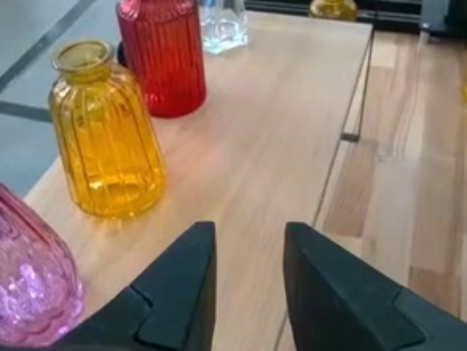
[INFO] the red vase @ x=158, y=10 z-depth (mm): 359
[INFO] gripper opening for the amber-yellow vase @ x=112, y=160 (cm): 6
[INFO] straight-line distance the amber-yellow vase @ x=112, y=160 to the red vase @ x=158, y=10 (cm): 12
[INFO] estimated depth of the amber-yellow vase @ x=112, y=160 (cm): 31
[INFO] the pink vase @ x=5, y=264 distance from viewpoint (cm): 24
